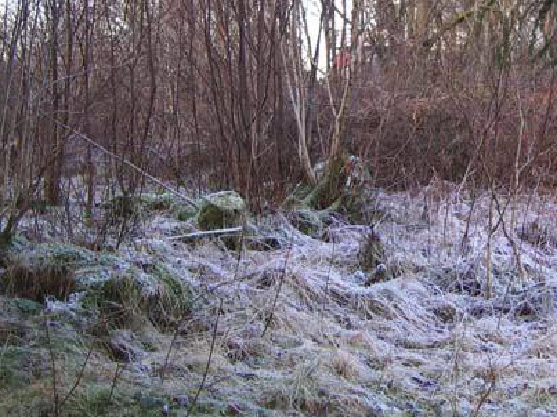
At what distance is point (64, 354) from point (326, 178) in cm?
352

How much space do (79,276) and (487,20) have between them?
350cm

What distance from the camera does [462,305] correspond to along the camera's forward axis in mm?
4116

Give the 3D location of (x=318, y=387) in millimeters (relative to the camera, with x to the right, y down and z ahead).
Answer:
(160, 702, 2940)

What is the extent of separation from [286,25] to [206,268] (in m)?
2.17

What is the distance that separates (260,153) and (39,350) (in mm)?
3243

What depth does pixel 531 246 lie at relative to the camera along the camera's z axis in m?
5.18

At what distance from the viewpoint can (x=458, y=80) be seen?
7.17m

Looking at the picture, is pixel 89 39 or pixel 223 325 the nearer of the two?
pixel 223 325

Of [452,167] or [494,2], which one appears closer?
[494,2]

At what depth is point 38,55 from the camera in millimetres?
4232

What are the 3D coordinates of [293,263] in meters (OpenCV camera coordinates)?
(0.10, 0.33, 4.52)

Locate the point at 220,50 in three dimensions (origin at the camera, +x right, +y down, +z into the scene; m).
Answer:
(-0.46, -1.29, 6.25)

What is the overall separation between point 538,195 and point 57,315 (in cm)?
439

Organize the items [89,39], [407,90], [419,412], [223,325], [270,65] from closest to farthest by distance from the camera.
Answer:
[419,412] → [223,325] → [89,39] → [270,65] → [407,90]

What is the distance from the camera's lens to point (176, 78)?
638cm

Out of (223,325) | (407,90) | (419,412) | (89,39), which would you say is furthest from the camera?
(407,90)

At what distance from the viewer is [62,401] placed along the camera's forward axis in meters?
2.61

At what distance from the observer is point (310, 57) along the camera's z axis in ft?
20.4

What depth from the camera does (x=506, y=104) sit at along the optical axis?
6.67 metres

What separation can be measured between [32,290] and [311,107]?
3.39 m

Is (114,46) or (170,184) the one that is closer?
(114,46)

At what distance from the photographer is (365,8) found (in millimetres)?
6180
